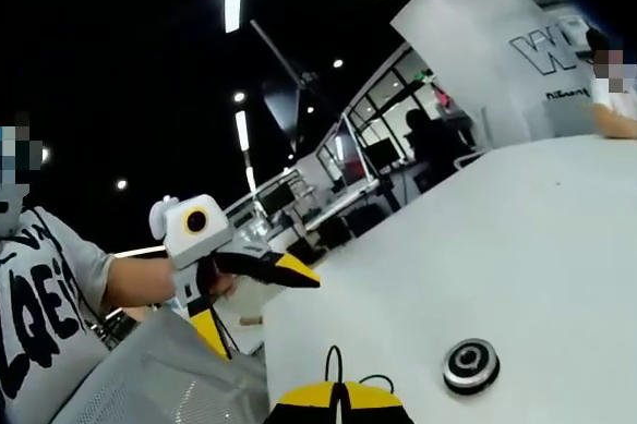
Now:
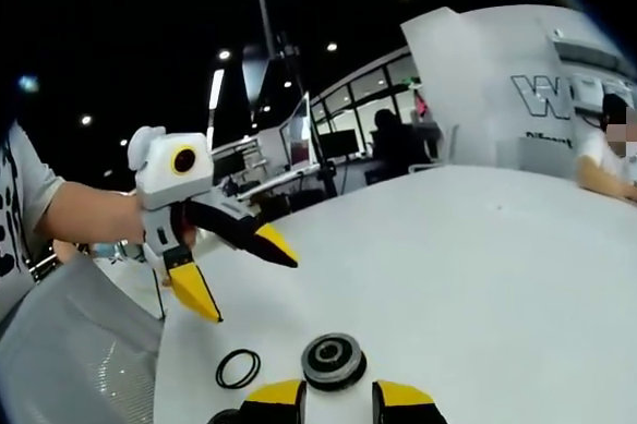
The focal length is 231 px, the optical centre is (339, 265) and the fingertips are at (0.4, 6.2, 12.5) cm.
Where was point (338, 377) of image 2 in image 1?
[481, 380]
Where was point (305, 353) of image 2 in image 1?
[446, 361]
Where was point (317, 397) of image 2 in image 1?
[459, 403]
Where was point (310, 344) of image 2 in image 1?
[449, 352]
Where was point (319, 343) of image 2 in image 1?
[458, 350]
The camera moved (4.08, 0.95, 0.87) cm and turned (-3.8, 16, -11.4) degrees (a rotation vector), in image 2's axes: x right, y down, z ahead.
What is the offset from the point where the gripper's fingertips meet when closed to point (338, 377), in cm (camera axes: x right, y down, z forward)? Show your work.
Same point in image 1: (481, 380)
Lens distortion: too large to triangulate
Estimated depth: about 13.2 cm
Right of the camera: about -0.1 cm
Down from the camera: about 7.0 cm
Offset = (right, down, depth) - fingertips = (-0.1, 7.0, 13.2) - (0.4, 6.2, 12.5) = (-0.5, 0.8, 0.7) cm
Would the fingertips close on that exact spot? maybe
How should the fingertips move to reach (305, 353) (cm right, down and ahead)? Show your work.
Same point in image 1: (446, 361)
Lens distortion: too large to triangulate
Estimated depth: about 15.1 cm
Right of the camera: about -2.4 cm
Down from the camera: about 6.2 cm
Offset = (right, down, depth) - fingertips = (-2.4, 6.2, 15.1) - (0.4, 6.2, 12.5) = (-2.8, 0.0, 2.6) cm
Would the fingertips close on that exact spot? no
